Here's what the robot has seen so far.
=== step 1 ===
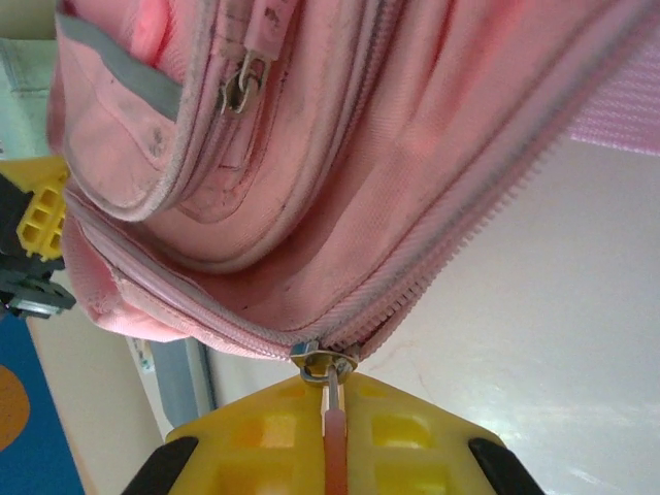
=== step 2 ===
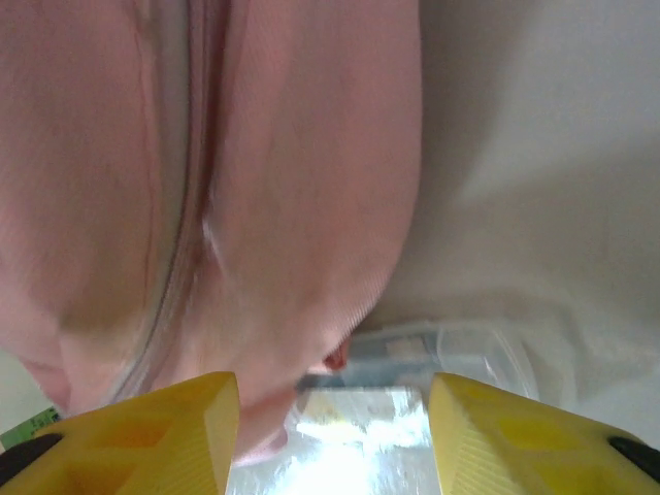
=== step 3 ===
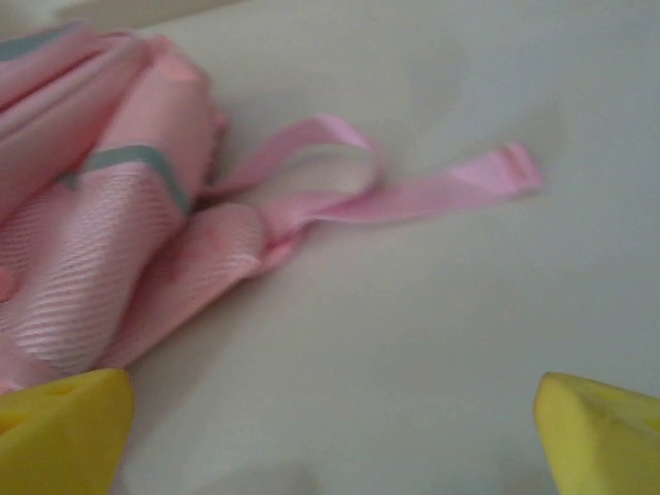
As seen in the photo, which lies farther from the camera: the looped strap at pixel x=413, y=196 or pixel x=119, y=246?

The looped strap at pixel x=413, y=196

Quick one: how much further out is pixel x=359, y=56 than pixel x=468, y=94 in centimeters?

About 4.8 centimeters

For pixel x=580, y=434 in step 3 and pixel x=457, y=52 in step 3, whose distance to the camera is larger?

Pixel x=457, y=52 in step 3

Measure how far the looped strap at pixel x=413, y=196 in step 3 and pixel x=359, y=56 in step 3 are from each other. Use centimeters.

About 13.3 centimeters

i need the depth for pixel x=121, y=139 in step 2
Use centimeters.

About 9.8 centimeters

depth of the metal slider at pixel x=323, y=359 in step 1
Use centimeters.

About 9.8 centimeters

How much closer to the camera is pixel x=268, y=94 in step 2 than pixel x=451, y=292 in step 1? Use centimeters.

8.2 centimeters

